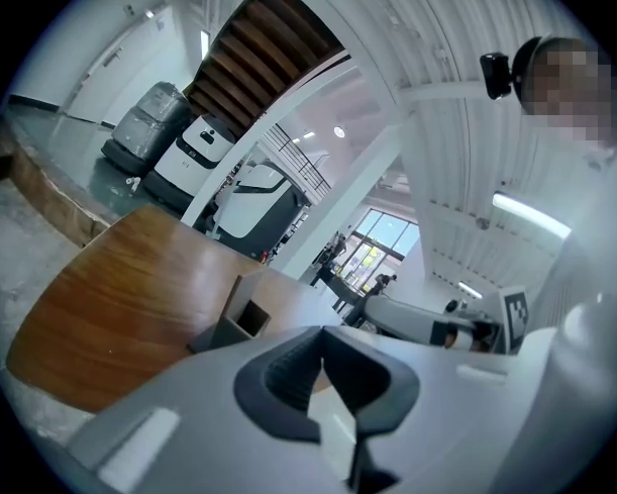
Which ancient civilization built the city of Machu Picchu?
Machu Picchu was built by the Inca.
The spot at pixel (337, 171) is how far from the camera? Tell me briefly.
6.90 meters, roughly.
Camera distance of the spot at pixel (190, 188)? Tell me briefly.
Close to 1.36 meters.
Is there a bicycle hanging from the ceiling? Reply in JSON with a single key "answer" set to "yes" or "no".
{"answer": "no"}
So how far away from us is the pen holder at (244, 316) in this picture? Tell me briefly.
Close to 0.25 meters.
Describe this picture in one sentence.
A tilted fisheye view over a dark gripper shows a wooden table with a small open container, in a bright white hall with large machines, a slatted wooden structure and tall windows in the background.
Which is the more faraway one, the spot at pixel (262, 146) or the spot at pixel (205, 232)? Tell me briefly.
The spot at pixel (262, 146), I'd say.
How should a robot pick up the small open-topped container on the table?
Grip it gently by one of its upright walls and keep it level as it is lifted.
